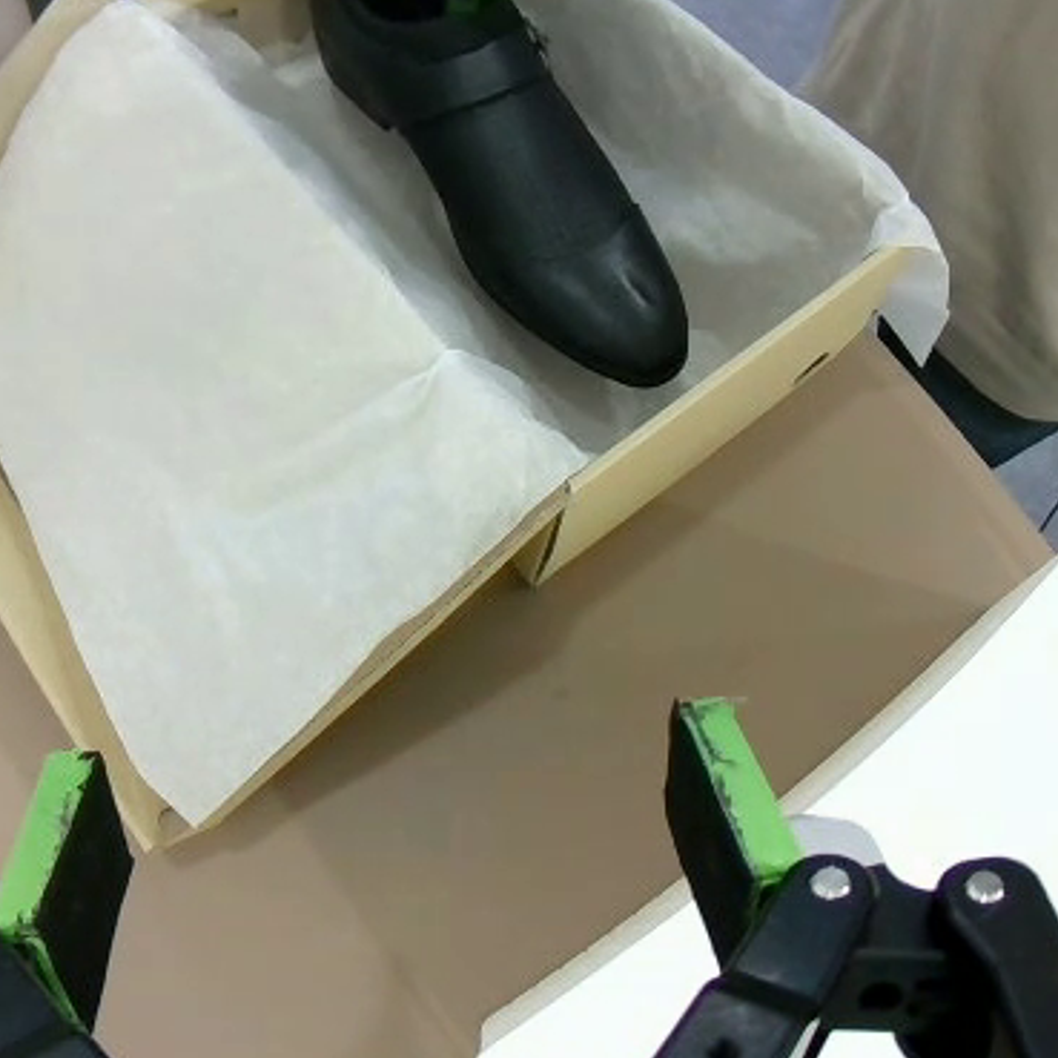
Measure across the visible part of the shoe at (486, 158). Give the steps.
True size ~ 7.0 cm
Endpoints: (440, 192), (566, 102)
Size in pixels = sqrt((566 - 440)**2 + (192 - 102)**2) = 155 px
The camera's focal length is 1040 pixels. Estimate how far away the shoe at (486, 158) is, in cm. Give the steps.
Distance from the camera = focal length * true size / size in pixels = 1040 * 7.0 / 155 = 47.0 cm
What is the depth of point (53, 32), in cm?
45.8
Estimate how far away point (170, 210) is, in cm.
43.2
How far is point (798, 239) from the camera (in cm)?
46.0
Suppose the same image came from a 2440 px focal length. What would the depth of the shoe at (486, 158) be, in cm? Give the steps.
Distance from the camera = focal length * true size / size in pixels = 2440 * 7.0 / 155 = 110.2 cm
